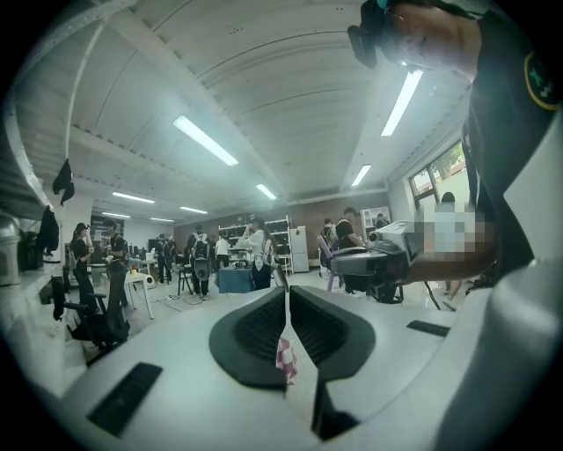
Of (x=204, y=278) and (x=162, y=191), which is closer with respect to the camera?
(x=204, y=278)

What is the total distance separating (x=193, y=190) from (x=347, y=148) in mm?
4355

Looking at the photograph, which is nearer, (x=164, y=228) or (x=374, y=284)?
(x=374, y=284)

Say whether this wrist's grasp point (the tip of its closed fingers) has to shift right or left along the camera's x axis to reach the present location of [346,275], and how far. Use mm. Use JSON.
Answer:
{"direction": "right", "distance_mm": 98}

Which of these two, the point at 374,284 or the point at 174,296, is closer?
the point at 374,284

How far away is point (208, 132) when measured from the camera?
136.8 cm

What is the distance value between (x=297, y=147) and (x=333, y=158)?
982 millimetres

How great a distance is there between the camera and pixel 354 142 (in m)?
2.119

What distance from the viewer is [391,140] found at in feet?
6.716

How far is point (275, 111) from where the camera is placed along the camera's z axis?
1527 mm

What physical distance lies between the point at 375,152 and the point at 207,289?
16.603ft

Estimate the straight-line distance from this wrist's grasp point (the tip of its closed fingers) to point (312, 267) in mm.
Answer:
4737

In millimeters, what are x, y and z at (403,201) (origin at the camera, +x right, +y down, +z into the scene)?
(3919, -748, 3418)

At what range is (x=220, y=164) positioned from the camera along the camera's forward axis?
2615mm

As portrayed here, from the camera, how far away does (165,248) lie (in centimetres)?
344.7

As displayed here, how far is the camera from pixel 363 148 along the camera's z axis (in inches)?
94.90

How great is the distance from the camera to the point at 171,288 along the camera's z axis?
9.451 ft

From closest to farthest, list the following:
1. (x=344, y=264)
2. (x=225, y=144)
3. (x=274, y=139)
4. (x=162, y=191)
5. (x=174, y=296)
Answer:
1. (x=344, y=264)
2. (x=225, y=144)
3. (x=274, y=139)
4. (x=174, y=296)
5. (x=162, y=191)

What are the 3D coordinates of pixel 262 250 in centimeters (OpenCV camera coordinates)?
(-29.2, 38.1, 187.7)

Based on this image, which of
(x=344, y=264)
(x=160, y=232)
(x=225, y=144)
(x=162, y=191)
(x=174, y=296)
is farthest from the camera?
(x=160, y=232)

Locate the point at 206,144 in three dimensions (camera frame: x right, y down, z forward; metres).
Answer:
(-1.051, -1.090, 1.516)

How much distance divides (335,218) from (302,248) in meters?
1.611

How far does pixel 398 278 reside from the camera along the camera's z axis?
168 mm

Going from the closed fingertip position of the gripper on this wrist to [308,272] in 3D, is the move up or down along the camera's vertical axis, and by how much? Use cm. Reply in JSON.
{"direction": "down", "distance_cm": 153.4}

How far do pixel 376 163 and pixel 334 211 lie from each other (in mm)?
2077

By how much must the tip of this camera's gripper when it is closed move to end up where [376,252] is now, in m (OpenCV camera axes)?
(0.156, -0.004, 0.090)

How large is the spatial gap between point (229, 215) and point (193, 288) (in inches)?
123.93
